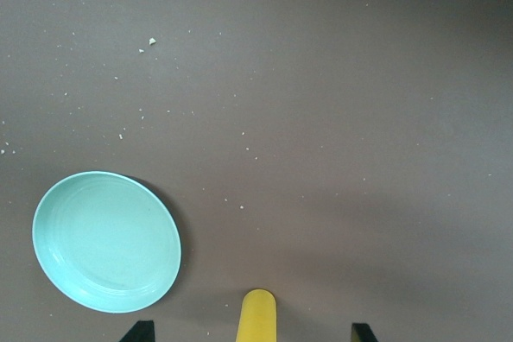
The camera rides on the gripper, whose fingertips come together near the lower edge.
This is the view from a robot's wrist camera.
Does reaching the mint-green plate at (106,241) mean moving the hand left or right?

Left.

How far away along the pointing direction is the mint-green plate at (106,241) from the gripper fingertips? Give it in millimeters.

297 millimeters.

